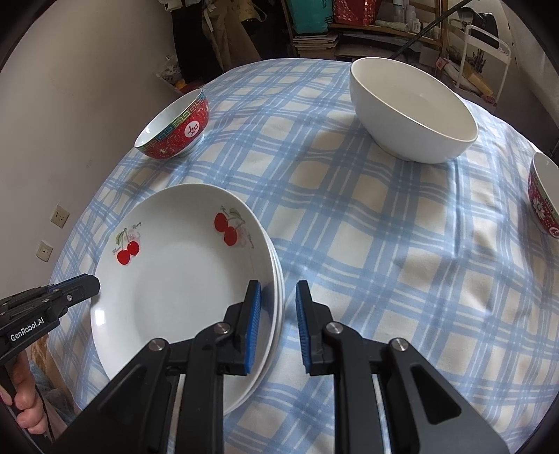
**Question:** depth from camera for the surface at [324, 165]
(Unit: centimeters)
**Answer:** Approximately 18.2 cm.

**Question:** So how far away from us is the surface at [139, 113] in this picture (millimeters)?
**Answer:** 803 mm.

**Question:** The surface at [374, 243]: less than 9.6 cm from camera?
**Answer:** No

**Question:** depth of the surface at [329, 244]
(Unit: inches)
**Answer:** Estimated at 5.9 in.

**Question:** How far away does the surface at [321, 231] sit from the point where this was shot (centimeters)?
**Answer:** It's roughly 15.5 cm from the lens.

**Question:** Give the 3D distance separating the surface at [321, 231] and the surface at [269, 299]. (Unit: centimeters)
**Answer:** Roughly 6.7 cm in a straight line.

